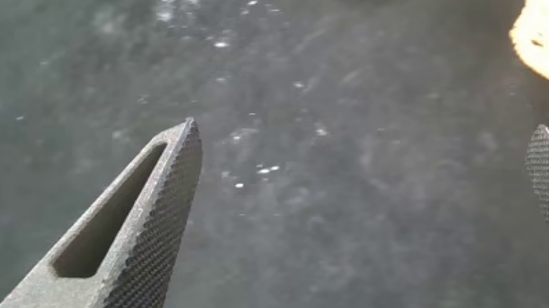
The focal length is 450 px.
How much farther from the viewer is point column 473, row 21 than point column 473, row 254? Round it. 5 centimetres
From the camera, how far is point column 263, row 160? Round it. 26 centimetres
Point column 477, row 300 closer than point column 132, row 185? no
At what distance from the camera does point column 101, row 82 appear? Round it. 32 centimetres
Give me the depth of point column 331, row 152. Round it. 25 centimetres
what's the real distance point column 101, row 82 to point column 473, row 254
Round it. 26 centimetres
